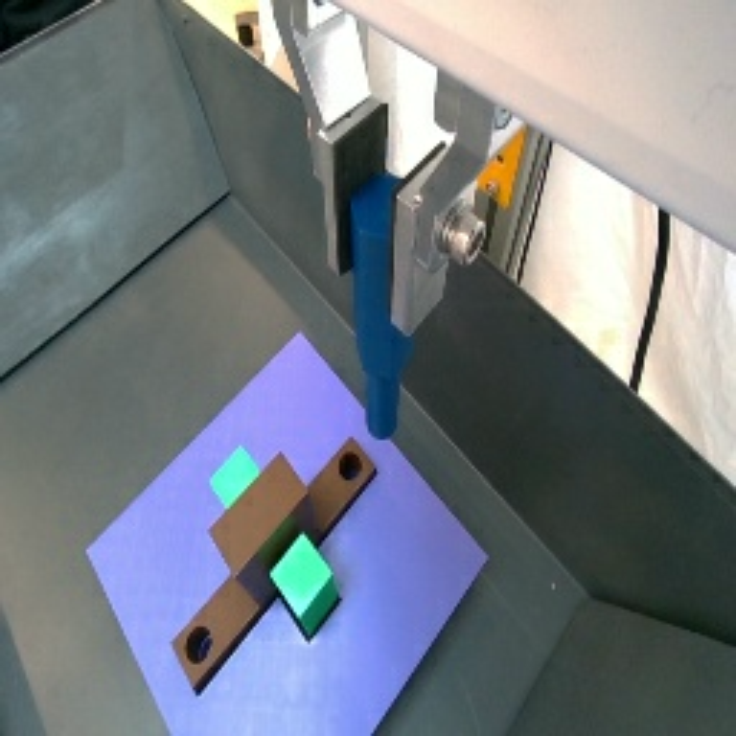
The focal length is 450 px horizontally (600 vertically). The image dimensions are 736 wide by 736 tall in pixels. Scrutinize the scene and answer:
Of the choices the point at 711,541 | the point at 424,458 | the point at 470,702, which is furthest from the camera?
the point at 424,458

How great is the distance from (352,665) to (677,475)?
0.242 meters

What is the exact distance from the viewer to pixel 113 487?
43.9 cm

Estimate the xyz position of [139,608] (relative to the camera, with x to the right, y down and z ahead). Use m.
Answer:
(-0.169, 0.139, 0.342)

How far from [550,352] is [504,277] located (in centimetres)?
5.4

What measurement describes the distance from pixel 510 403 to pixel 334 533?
167mm

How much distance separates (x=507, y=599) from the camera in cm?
38.6

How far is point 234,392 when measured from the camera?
1.565 ft

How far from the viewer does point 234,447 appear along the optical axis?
0.393 meters

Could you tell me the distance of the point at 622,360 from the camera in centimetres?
41.6

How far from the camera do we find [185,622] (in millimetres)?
337

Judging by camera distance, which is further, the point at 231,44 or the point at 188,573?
the point at 231,44

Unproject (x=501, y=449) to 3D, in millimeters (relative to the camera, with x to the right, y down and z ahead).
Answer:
(127, 56, 402)

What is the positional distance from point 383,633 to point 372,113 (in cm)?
28.5

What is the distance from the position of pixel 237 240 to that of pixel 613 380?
43.6 cm

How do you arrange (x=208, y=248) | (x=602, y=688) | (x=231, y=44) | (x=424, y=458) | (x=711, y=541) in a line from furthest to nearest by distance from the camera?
1. (x=208, y=248)
2. (x=231, y=44)
3. (x=424, y=458)
4. (x=602, y=688)
5. (x=711, y=541)

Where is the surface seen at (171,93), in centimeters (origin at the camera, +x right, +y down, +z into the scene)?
(-23.6, -25.7, 55.6)

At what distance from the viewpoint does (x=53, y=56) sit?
1.633 ft

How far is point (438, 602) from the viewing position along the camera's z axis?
337mm

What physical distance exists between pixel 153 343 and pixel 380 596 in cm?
33.4

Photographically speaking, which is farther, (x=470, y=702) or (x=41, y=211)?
(x=41, y=211)

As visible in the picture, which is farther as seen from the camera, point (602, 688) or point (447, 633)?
point (447, 633)

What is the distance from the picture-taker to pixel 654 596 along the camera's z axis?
0.338 metres
